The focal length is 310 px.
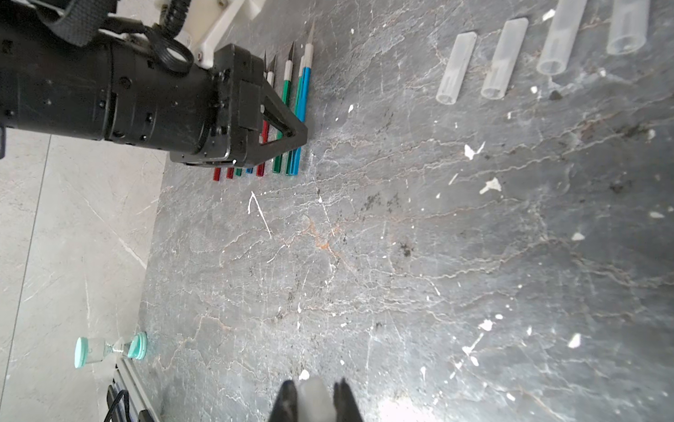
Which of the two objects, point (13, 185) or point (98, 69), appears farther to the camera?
point (13, 185)

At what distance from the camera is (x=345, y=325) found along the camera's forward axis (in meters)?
0.24

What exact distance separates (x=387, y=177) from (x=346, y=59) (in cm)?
11.9

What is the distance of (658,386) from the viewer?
129 mm

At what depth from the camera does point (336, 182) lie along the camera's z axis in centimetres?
26.5

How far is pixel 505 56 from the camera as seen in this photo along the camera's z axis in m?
0.19

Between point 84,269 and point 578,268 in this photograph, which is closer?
point 578,268

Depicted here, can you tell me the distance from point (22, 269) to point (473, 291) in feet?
2.40

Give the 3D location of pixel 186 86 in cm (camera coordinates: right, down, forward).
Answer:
(-9.4, -7.2, 18.9)

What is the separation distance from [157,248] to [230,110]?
1.540ft

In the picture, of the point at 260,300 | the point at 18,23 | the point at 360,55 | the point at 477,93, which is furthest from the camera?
the point at 260,300

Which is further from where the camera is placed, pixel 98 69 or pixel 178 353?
pixel 178 353

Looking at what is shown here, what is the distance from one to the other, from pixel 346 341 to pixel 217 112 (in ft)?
0.59

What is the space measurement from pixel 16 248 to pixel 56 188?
0.384 feet

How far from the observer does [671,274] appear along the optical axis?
5.20 inches

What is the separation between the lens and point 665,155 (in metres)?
0.14

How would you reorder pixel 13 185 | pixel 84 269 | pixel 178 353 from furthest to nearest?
pixel 84 269
pixel 13 185
pixel 178 353

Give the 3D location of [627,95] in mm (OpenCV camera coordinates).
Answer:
(132, -49, 150)

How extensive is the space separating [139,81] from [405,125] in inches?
6.74

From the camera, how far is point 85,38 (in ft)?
0.46

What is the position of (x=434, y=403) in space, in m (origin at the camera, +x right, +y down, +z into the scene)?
(0.058, 0.107, 0.184)

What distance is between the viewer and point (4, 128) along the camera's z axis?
14.2cm

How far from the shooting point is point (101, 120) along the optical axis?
16.0 centimetres
